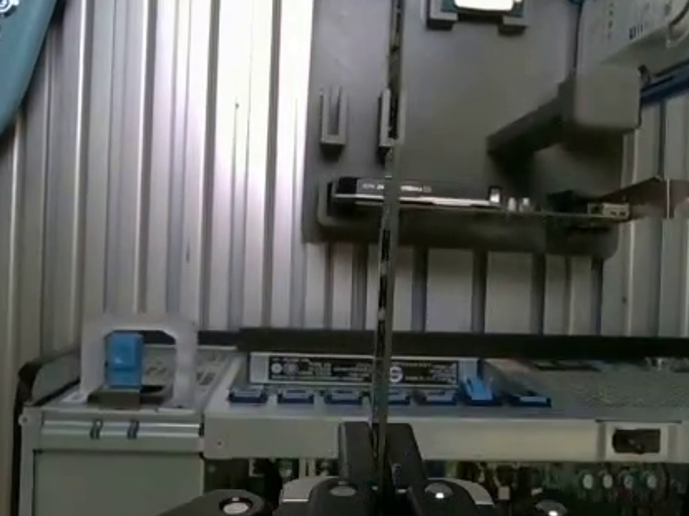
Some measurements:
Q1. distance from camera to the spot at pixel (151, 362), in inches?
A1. 11.6 in

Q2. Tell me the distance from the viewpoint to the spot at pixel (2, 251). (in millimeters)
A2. 408 mm

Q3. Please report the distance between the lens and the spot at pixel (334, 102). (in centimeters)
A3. 41.5 cm

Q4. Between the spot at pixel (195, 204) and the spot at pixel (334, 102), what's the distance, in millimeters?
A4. 111 mm

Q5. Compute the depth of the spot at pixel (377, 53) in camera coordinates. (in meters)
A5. 0.420 m

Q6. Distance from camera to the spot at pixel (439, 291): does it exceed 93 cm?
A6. no

